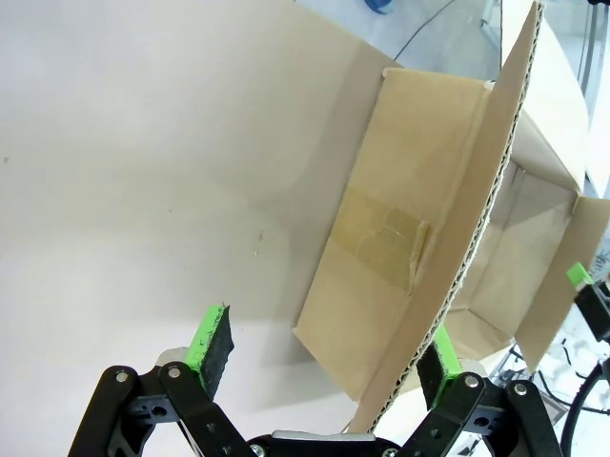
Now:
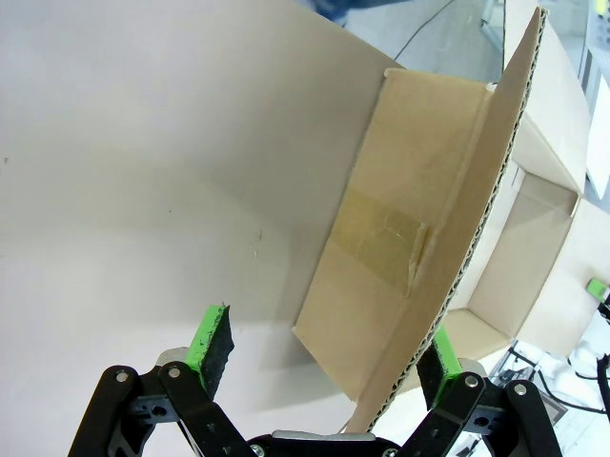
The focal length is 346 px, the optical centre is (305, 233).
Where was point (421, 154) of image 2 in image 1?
[421, 153]
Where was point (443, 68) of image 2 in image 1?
[443, 68]
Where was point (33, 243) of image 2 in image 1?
[34, 242]
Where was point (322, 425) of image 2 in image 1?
[323, 425]
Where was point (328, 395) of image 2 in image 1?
[328, 395]
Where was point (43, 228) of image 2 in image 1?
[44, 227]
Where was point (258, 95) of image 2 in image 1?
[258, 95]
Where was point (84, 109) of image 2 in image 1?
[85, 108]
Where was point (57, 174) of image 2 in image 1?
[58, 173]
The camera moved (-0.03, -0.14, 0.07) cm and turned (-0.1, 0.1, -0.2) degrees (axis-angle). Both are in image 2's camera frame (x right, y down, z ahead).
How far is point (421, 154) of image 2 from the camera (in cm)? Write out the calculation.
Same point in image 1: (421, 153)
Lens distortion: too large to triangulate
Estimated depth: about 22.2 cm
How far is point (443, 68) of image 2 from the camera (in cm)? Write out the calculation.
Same point in image 1: (443, 68)
Lens distortion: too large to triangulate
Estimated depth: about 148.8 cm
